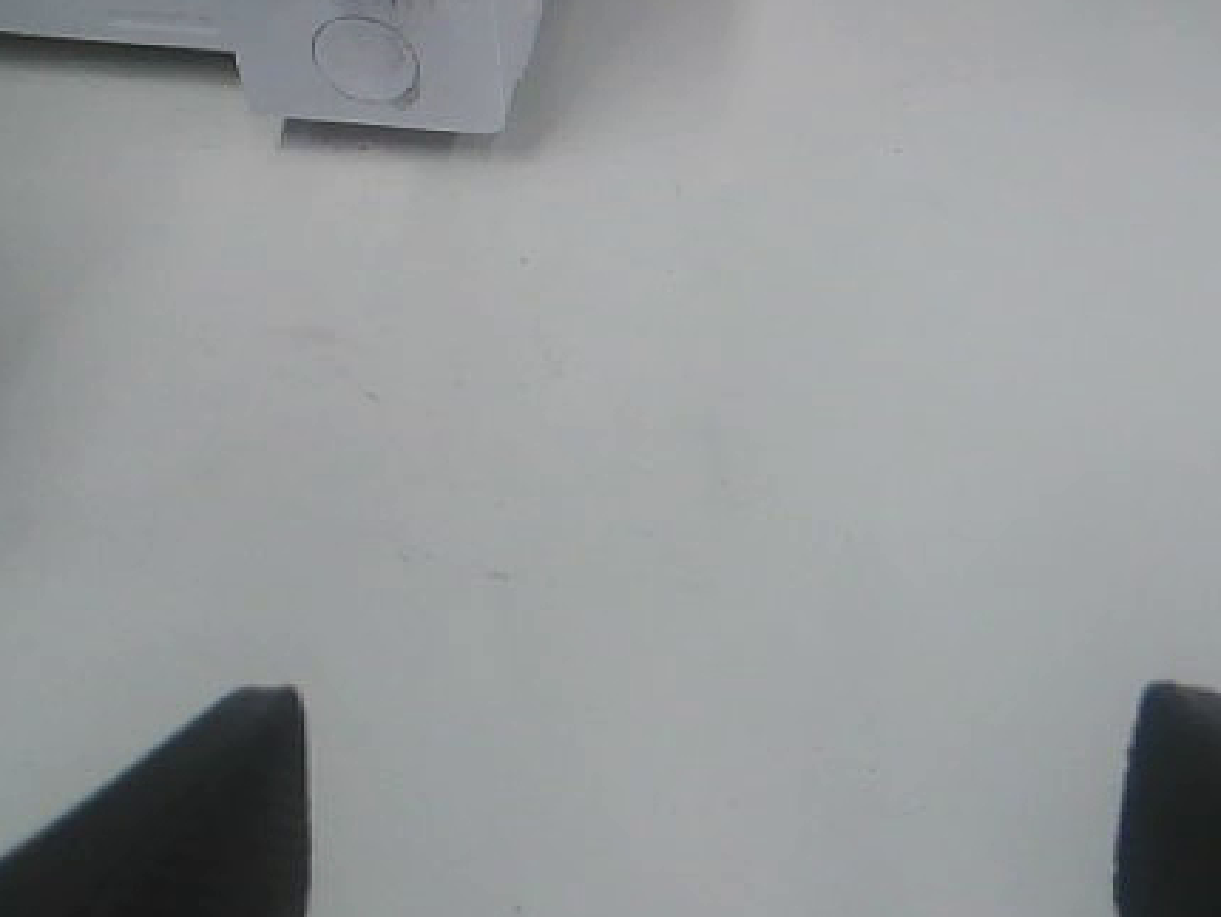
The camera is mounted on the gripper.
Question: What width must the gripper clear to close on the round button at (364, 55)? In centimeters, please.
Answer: 3 cm

